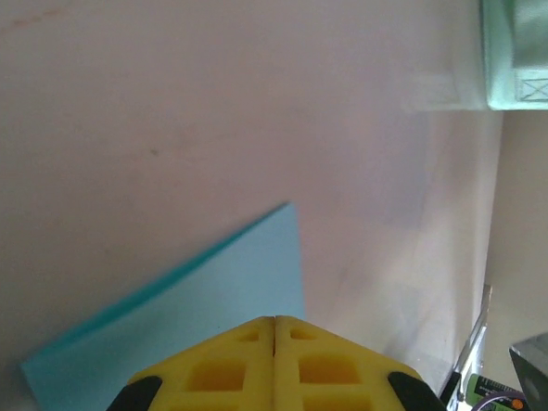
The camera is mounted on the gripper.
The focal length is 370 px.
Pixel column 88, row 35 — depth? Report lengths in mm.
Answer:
78 mm.
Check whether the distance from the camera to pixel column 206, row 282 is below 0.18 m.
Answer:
Yes.
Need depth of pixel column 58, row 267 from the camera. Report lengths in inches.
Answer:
3.2 in.
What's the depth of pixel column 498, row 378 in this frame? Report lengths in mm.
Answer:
675 mm.
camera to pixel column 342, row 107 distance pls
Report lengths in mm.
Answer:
165 mm.
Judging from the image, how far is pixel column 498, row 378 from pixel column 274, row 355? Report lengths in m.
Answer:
0.787 m.
